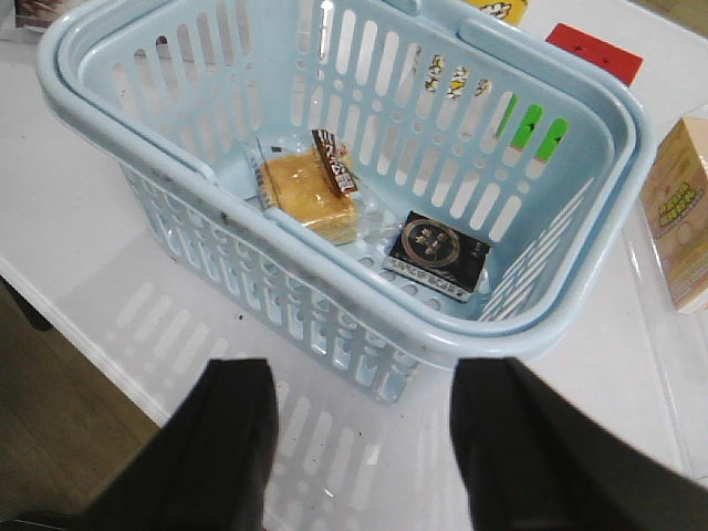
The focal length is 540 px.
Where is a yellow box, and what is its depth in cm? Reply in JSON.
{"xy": [675, 199], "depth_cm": 48.0}
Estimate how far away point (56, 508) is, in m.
1.048
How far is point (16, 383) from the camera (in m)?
1.169
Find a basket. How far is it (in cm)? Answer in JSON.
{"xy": [476, 126], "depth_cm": 39.9}
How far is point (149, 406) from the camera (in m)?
0.381
